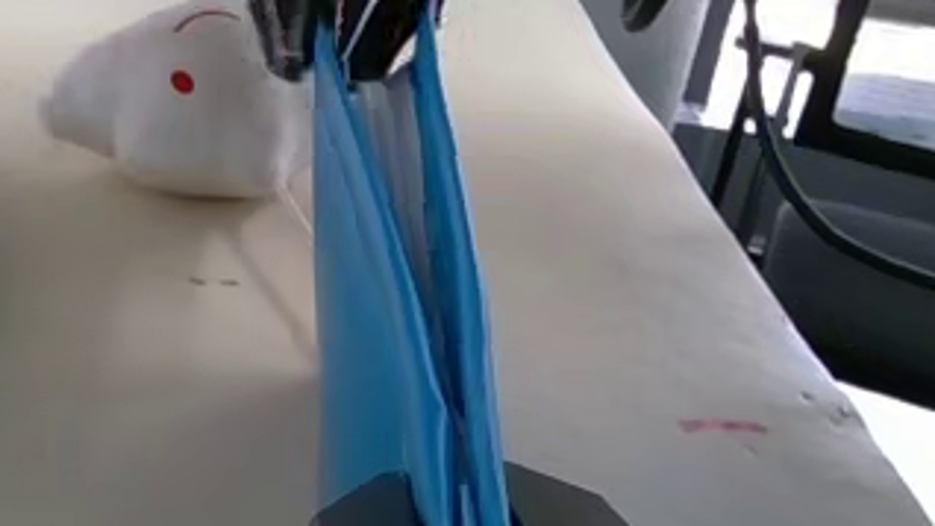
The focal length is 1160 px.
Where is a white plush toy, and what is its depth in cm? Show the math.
Location: (174, 95)
Endpoints: (176, 7), (176, 192)
Span in pixels = 192 − 7 = 185 px
Real span ≈ 4.8 cm
Depth = focal length × real span ÷ span in pixels = 1160 × 4.8 ÷ 185 = 30.1 cm
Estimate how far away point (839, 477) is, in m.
0.247
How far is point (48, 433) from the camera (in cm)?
22.8
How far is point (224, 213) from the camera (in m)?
0.324
